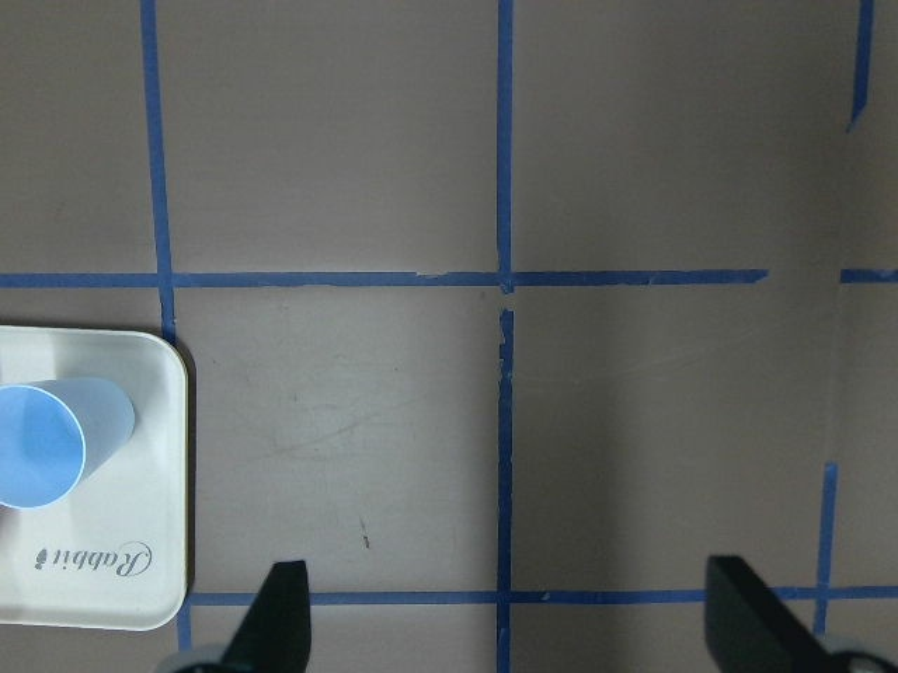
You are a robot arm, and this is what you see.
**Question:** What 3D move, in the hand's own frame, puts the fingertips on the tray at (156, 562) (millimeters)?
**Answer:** Left 235 millimeters, down 144 millimeters, forward 306 millimeters.

